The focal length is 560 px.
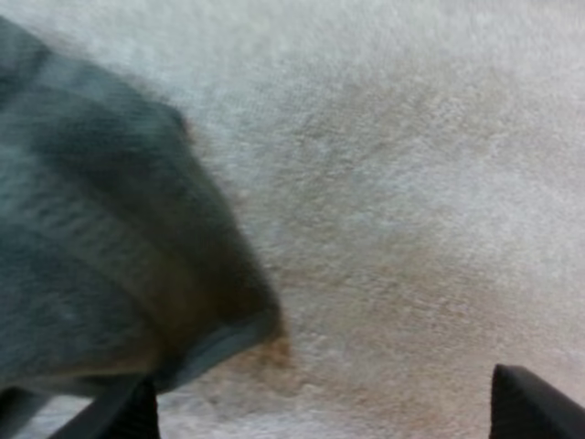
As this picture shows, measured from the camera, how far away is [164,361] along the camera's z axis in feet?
0.739

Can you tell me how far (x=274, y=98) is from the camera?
0.273 meters

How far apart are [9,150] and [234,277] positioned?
0.334ft

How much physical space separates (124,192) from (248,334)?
92mm

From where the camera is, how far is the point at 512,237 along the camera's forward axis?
29.7 cm

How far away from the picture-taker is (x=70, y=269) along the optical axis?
0.695ft

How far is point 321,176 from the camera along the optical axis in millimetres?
278

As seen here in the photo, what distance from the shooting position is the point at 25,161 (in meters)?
0.212

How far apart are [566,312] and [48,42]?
0.292m

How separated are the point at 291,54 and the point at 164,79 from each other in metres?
0.063

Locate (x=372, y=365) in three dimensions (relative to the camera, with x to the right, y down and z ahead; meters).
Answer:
(0.037, 0.070, 0.283)

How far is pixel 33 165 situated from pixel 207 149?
3.16 inches

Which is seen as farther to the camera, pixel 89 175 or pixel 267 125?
pixel 267 125

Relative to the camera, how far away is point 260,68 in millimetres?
272

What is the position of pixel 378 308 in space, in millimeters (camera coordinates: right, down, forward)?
(41, 41, 284)

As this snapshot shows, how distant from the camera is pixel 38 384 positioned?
0.214 meters

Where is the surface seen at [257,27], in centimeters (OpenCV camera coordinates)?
(-2.0, -9.7, 27.1)

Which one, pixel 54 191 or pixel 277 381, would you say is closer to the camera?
pixel 54 191

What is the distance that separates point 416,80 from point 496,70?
4.5 centimetres

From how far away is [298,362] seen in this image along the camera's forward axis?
27.7cm

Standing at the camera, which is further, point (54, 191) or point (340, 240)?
point (340, 240)
